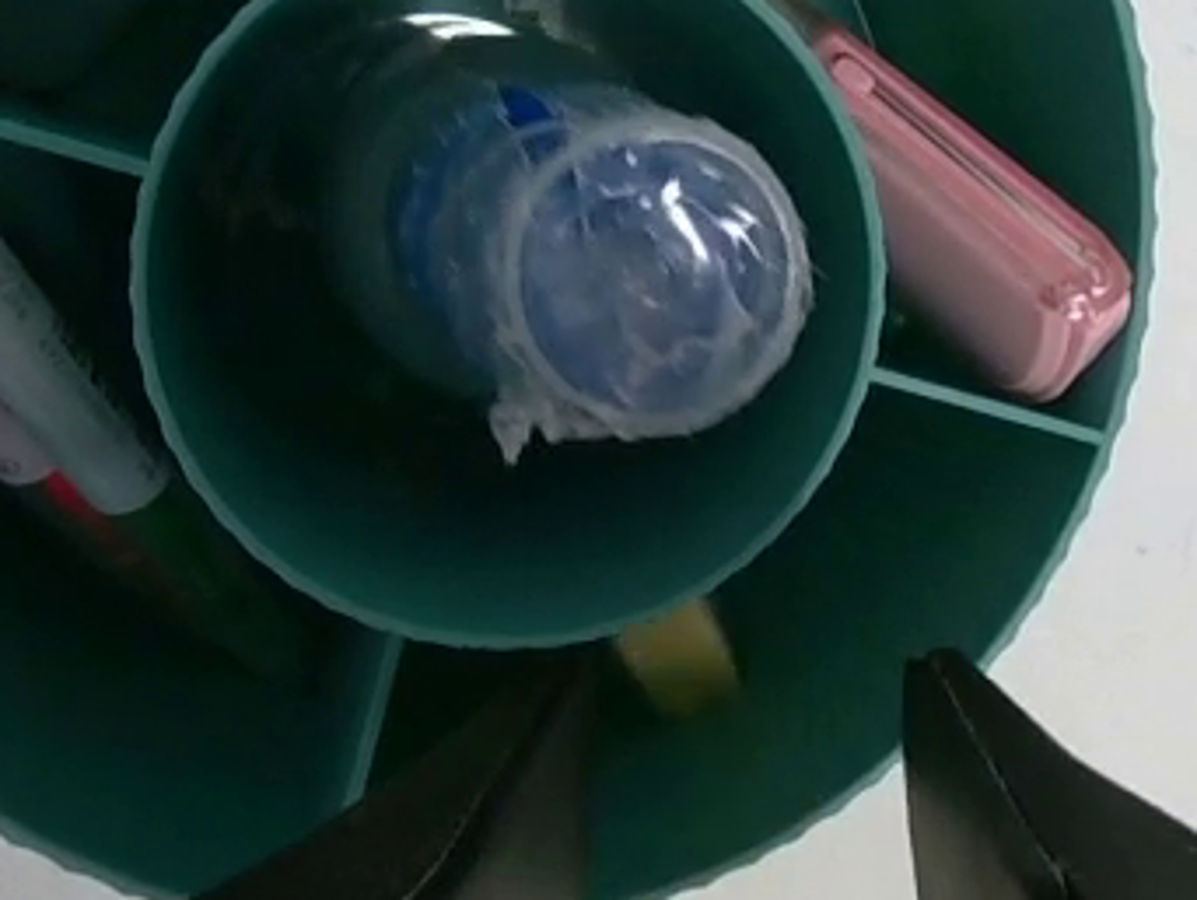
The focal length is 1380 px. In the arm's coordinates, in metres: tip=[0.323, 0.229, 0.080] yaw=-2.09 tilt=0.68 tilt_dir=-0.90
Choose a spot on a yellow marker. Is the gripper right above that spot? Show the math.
Yellow marker: at (673, 656)
Going straight down, the gripper lands at: (680, 587)
Gap right in the picture ≈ -0.001 m
Gap up in the picture ≈ -0.010 m
Picture right, in the arm's axes = (cos(yaw), sin(yaw)) = (cos(-2.09), sin(-2.09)) = (-0.496, -0.868)
Picture up, in the arm's axes = (-sin(yaw), cos(yaw)) = (0.868, -0.496)
Move = gap right * picture right + gap up * picture up = -0.001 * (-0.496, -0.868) + (-0.010) * (0.868, -0.496) = (-0.008, 0.006) m
Goal = tip + move = (0.323, 0.229) + (-0.008, 0.006) = (0.315, 0.235) m
Length of the move = sqrt((-0.008)^2 + 0.006^2) = 0.010 m
Lined up (within 0.02 m)? 0.010 < 0.02, so yes
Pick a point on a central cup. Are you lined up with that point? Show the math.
Central cup: at (372, 488)
Going straight down, the gripper lands at: (680, 587)
Gap right in the picture ≈ -0.038 m
Gap up in the picture ≈ 0.023 m
Picture right, in the arm's axes = (cos(yaw), sin(yaw)) = (cos(-2.09), sin(-2.09)) = (-0.496, -0.868)
Picture up, in the arm's axes = (-sin(yaw), cos(yaw)) = (0.868, -0.496)
Move = gap right * picture right + gap up * picture up = -0.038 * (-0.496, -0.868) + 0.023 * (0.868, -0.496) = (0.039, 0.022) m
Goal = tip + move = (0.323, 0.229) + (0.039, 0.022) = (0.362, 0.251) m
Length of the move = sqrt(0.039^2 + 0.022^2) = 0.045 m
Lined up (within 0.02 m)? 0.045 >= 0.02, so no
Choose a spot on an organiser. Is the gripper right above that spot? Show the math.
Organiser: at (54, 709)
Going straight down, the gripper lands at: (680, 587)
Gap right in the picture ≈ -0.073 m
Gap up in the picture ≈ -0.005 m
Picture right, in the arm's axes = (cos(yaw), sin(yaw)) = (cos(-2.09), sin(-2.09)) = (-0.496, -0.868)
Picture up, in the arm's axes = (-sin(yaw), cos(yaw)) = (0.868, -0.496)
Move = gap right * picture right + gap up * picture up = -0.073 * (-0.496, -0.868) + (-0.005) * (0.868, -0.496) = (0.032, 0.066) m
Goal = tip + move = (0.323, 0.229) + (0.032, 0.066) = (0.355, 0.295) m
Length of the move = sqrt(0.032^2 + 0.066^2) = 0.073 m
Lined up (within 0.02 m)? 0.073 >= 0.02, so no
